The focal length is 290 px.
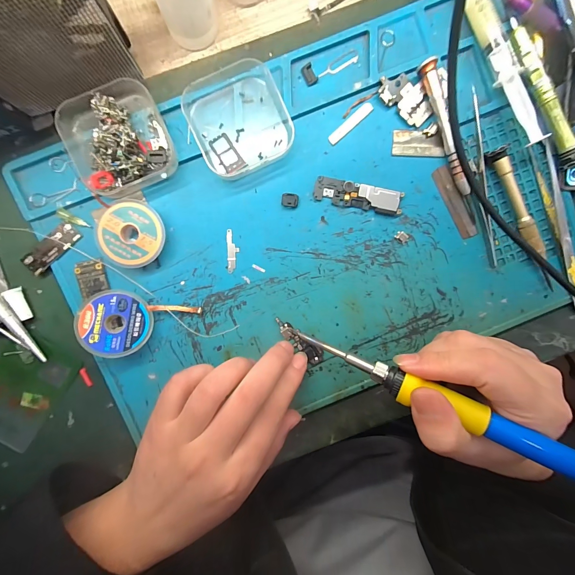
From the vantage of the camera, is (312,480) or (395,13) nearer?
(395,13)

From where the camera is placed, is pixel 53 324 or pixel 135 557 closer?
pixel 135 557

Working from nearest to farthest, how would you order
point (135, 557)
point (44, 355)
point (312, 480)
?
point (135, 557) → point (44, 355) → point (312, 480)

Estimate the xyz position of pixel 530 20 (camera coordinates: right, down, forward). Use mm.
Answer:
(175, -192, 206)

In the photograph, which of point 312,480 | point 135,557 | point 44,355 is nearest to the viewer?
point 135,557

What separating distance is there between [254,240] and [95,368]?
0.502 ft

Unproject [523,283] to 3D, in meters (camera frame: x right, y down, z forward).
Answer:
(0.185, -0.003, 0.225)

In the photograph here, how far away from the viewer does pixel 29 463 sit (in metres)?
0.22

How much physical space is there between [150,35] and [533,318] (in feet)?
1.17

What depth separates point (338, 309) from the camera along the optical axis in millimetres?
221

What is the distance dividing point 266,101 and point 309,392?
215 millimetres

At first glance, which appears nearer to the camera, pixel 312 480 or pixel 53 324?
pixel 53 324

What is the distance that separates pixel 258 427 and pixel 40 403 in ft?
0.56

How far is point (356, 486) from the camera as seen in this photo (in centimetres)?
35.3

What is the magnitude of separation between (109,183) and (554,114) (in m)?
0.31

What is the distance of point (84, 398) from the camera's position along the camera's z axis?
8.59 inches

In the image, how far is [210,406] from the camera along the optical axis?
0.17 m

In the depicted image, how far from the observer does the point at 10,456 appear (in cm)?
21.8

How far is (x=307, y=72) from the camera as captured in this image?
20.4cm

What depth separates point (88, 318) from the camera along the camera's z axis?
0.19 metres

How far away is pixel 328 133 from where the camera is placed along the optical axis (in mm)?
209

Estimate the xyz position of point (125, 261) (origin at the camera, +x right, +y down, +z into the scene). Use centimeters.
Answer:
(-11.1, -1.8, 19.8)

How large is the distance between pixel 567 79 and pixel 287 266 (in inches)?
9.42
